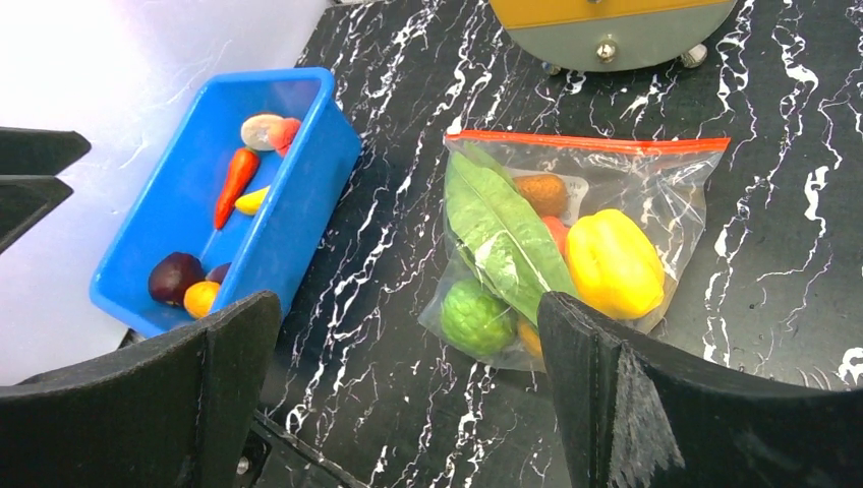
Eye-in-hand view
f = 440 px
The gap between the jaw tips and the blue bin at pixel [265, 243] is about 42 centimeters.
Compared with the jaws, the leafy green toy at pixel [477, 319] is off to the right.
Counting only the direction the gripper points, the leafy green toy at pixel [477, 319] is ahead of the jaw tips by 12 centimeters.
